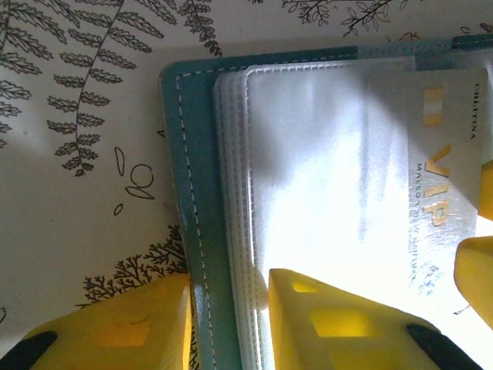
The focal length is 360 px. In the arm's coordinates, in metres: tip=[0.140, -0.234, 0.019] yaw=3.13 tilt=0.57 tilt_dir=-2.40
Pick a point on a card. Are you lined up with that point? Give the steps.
Card: at (387, 175)
Where the gripper would land: (224, 284)
Offset right in the image: about 0.051 m
Offset up in the image: about 0.027 m
Image right, in the arm's axes = (cos(yaw), sin(yaw)) = (cos(3.13), sin(3.13)) = (-1.000, 0.012)
Image up, in the arm's axes = (-sin(yaw), cos(yaw)) = (-0.012, -1.000)
Move = offset right * image right + offset up * image up = 0.051 * (-1.000, 0.012) + 0.027 * (-0.012, -1.000) = (-0.051, -0.026) m
Target = tip + move = (0.140, -0.234) + (-0.051, -0.026) = (0.089, -0.260) m
Distance to move = sqrt((-0.051)^2 + (-0.026)^2) = 0.057 m
Lined up (within 0.02 m)? 0.057 >= 0.02, so no
